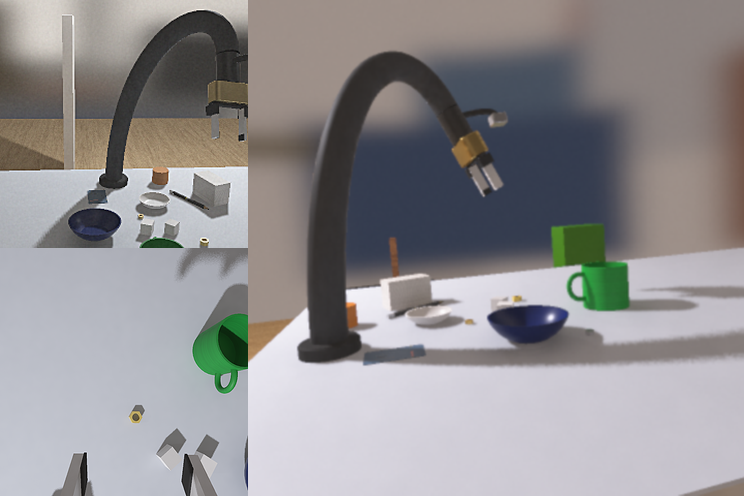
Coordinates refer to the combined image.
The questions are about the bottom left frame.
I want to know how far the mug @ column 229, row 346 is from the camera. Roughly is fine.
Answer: 0.44 m
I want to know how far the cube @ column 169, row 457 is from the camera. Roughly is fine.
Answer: 0.37 m
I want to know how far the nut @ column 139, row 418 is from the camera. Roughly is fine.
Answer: 0.39 m
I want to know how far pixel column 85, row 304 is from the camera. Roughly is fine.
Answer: 0.41 m
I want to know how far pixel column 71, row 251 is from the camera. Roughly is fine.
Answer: 0.42 m
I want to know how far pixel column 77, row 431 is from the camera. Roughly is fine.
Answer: 0.38 m
